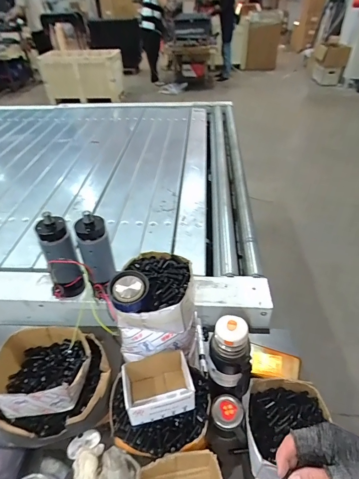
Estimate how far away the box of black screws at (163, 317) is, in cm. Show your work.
Edge pixels: (151, 251), (150, 355)
Actual size: about 21.3 cm
Apparent size = sqrt((151 - 150)^2 + (355 - 251)^2) = 104 px
Focal length: about 310 px
Distance = focal length * actual size / apparent size = 310 * 21.3 / 104 = 63.5 cm
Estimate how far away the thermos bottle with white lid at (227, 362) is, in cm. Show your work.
Edge pixels: (237, 316), (237, 397)
Actual size: about 15.1 cm
Apparent size = 397 - 316 = 81 px
Distance = focal length * actual size / apparent size = 310 * 15.1 / 81 = 57.8 cm
